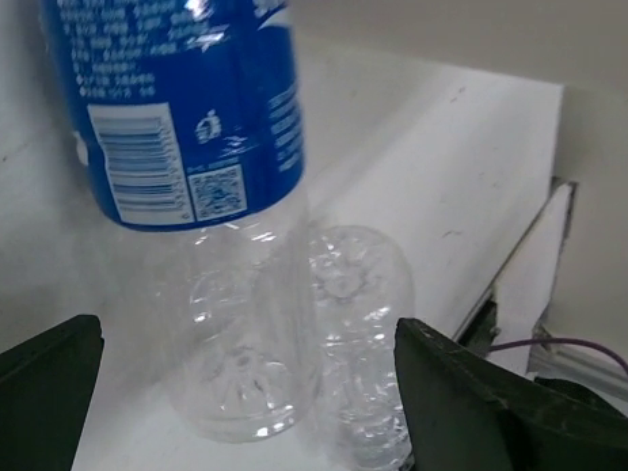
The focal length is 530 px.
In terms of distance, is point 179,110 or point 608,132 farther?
point 608,132

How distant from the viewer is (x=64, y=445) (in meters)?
0.117

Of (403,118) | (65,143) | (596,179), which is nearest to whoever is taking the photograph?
(65,143)

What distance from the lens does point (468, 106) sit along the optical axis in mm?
390

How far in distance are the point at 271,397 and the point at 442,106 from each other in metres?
0.238

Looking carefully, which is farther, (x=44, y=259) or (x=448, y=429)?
(x=44, y=259)

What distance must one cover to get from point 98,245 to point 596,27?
153 mm

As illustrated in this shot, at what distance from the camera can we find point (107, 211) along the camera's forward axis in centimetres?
14.7

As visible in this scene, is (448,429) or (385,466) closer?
(448,429)

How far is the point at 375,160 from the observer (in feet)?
1.016

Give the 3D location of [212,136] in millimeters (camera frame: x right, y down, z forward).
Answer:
(-25, -24, 131)

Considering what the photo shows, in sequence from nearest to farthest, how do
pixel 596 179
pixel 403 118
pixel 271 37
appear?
pixel 271 37
pixel 403 118
pixel 596 179

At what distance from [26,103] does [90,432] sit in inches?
4.98

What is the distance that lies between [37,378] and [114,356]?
96mm

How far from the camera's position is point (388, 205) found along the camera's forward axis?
0.338 meters

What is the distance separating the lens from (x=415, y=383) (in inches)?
5.14

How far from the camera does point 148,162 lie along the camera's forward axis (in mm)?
132

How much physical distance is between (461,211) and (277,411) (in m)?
0.291

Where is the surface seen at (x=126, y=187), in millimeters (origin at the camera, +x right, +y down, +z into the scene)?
(-49, -12, 137)

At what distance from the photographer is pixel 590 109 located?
0.617 m

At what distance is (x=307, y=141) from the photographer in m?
0.255

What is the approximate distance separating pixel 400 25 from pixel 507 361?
659 mm

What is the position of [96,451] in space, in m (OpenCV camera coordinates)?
(-0.088, 0.087, 0.203)
